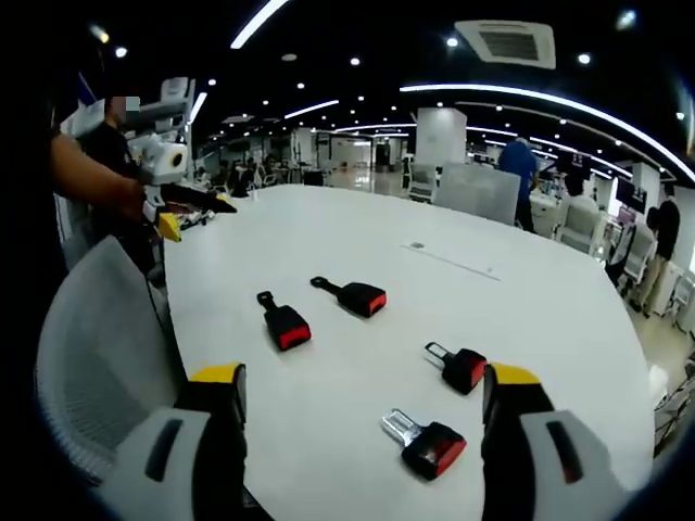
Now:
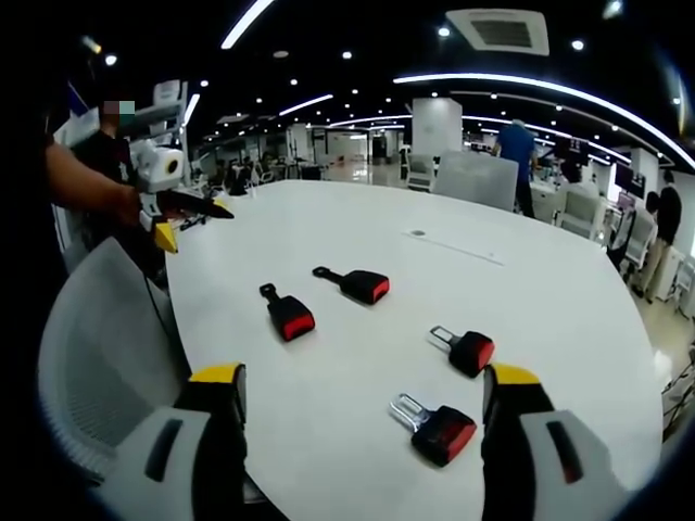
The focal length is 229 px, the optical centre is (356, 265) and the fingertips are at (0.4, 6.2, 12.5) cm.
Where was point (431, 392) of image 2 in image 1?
[423, 408]
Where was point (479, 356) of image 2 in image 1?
[472, 373]
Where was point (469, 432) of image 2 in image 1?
[458, 448]
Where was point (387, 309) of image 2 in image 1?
[383, 323]
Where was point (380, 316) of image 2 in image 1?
[376, 330]
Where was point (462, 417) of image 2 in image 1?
[451, 434]
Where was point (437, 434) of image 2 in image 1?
[427, 450]
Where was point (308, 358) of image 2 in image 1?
[304, 369]
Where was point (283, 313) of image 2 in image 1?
[280, 322]
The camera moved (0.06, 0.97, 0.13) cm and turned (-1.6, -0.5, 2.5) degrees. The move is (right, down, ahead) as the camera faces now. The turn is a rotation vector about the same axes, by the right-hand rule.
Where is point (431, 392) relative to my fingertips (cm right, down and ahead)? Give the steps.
In image 1: (423, 408)
Lens distortion: too large to triangulate
Estimated depth ≈ 21.0 cm
Right of the camera ≈ 8.1 cm
Down from the camera ≈ 13.7 cm
From the fingertips = (right, down, depth) - fingertips = (8.1, 13.7, 21.0) - (0.4, 6.2, 12.5) = (7.7, 7.5, 8.5) cm
Would the fingertips close on that exact spot? no
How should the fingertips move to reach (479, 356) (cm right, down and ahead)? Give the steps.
In image 1: (472, 373)
Lens distortion: too large to triangulate
Estimated depth ≈ 21.6 cm
Right of the camera ≈ 13.8 cm
Down from the camera ≈ 10.2 cm
From the fingertips = (right, down, depth) - fingertips = (13.8, 10.2, 21.6) - (0.4, 6.2, 12.5) = (13.4, 4.0, 9.1) cm
Would the fingertips close on that exact spot? no
